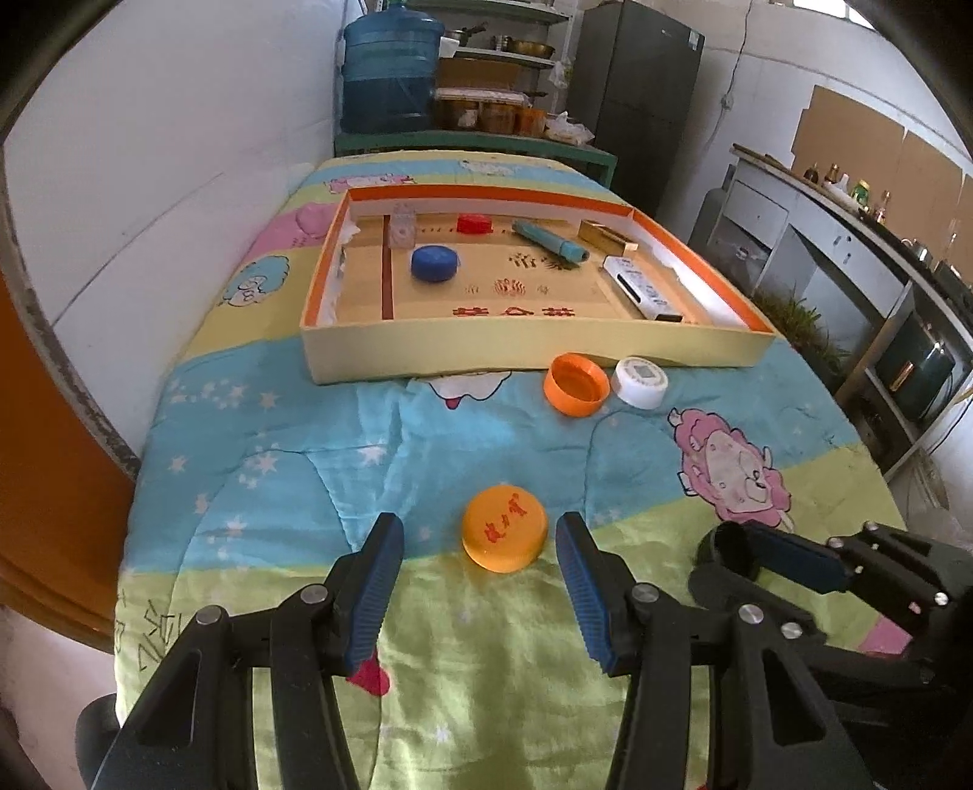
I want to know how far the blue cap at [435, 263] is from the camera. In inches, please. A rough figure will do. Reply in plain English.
Along the camera's viewing axis, the blue cap at [435, 263] is 9 in out.
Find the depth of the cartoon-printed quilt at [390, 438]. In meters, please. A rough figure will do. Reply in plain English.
The camera sees the cartoon-printed quilt at [390, 438] at a depth of 0.15 m.
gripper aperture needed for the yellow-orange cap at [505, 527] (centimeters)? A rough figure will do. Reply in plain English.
The real width of the yellow-orange cap at [505, 527] is roughly 3 cm.
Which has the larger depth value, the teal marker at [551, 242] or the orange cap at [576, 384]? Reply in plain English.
Ranking the teal marker at [551, 242] and the orange cap at [576, 384] by depth, the farther comes out as the teal marker.
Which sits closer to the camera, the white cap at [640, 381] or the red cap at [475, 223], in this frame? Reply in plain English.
Of the white cap at [640, 381] and the red cap at [475, 223], the lower depth value goes to the white cap.
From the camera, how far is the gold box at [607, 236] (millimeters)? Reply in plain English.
The distance between the lens and the gold box at [607, 236] is 292 mm.
